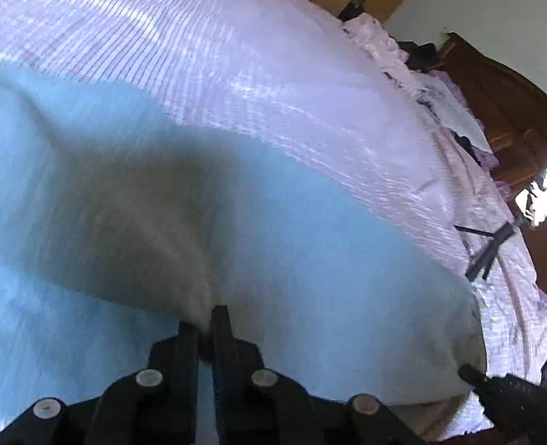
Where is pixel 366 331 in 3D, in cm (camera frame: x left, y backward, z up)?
(-6.5, -20.7, -7.1)

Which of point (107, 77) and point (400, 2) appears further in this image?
point (400, 2)

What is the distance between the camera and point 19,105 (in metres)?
0.150

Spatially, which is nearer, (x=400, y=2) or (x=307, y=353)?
(x=307, y=353)

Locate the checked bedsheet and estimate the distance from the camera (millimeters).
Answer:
(106,3), 274 millimeters

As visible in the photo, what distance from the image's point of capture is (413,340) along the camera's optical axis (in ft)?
0.777

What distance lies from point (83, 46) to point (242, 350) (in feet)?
0.897

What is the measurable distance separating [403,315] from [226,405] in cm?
20.3

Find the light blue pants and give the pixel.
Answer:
(11,249)

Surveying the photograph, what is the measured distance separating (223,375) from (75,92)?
20.5 centimetres

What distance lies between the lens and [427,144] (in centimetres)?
77.6

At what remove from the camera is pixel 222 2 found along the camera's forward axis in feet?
1.574

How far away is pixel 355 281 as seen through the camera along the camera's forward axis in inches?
8.53

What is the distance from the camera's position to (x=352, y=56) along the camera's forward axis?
0.853 m

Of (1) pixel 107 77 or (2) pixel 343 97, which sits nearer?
(1) pixel 107 77

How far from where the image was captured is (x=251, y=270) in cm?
17.2

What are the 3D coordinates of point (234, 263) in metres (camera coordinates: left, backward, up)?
(0.020, -0.168, -0.021)

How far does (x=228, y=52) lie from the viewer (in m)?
0.360

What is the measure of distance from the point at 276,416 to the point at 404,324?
0.202 metres
